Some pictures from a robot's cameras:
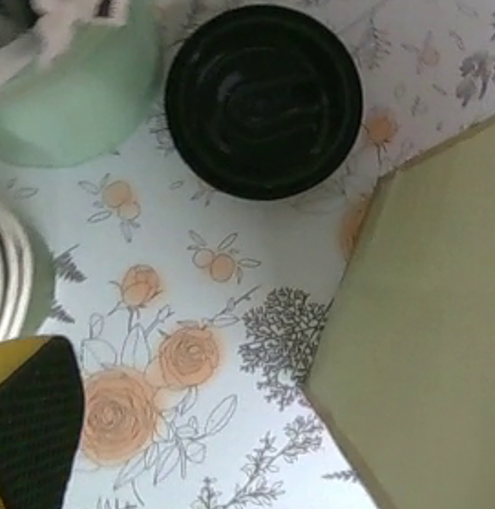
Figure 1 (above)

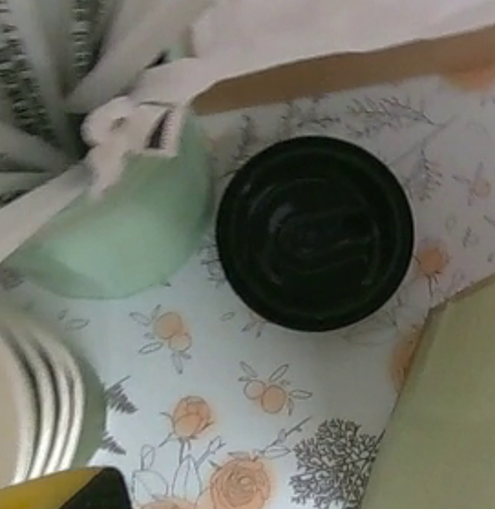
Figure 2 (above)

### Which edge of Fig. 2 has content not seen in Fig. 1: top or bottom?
top

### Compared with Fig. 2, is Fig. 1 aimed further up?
no

